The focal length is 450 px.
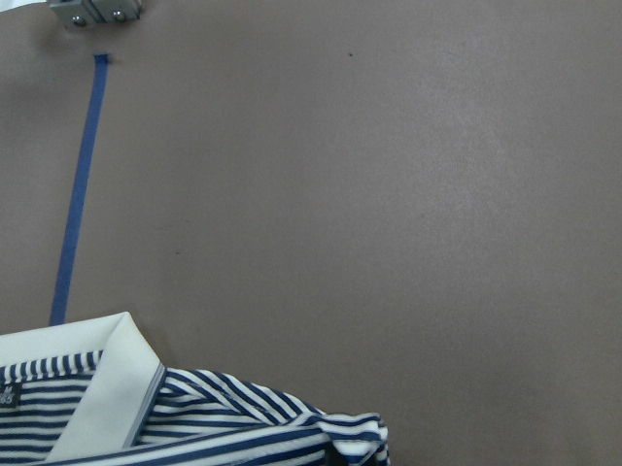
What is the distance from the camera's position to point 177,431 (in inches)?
9.36

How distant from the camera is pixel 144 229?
28.6cm

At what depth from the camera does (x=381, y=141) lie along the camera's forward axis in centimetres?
28.7

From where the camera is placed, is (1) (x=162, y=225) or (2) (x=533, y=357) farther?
(1) (x=162, y=225)

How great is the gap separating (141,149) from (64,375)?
149 millimetres

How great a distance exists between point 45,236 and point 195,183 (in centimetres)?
10.4

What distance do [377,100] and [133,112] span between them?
6.71 inches

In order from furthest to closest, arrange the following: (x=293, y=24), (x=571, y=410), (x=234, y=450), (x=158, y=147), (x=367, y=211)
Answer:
(x=293, y=24) → (x=158, y=147) → (x=367, y=211) → (x=571, y=410) → (x=234, y=450)

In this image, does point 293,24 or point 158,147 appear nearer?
point 158,147

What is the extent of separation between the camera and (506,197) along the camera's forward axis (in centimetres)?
26.4

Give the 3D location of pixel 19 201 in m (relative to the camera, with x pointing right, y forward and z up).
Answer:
(-0.198, 0.303, 0.020)

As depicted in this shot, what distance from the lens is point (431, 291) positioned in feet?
0.824

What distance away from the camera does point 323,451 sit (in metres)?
0.187

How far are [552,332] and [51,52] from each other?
39.4cm

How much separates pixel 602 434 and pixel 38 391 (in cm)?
29.9

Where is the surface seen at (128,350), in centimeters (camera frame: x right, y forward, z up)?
(-10.4, 25.6, -6.8)

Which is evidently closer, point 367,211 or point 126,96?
point 367,211

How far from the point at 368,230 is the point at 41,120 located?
24.9 cm

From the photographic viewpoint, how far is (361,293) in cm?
25.6

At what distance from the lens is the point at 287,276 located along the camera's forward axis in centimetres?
26.4

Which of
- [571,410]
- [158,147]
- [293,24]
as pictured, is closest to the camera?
[571,410]

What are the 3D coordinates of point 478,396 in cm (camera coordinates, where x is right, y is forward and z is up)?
(8.5, 23.0, -8.5)

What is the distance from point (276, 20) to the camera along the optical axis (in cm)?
33.0
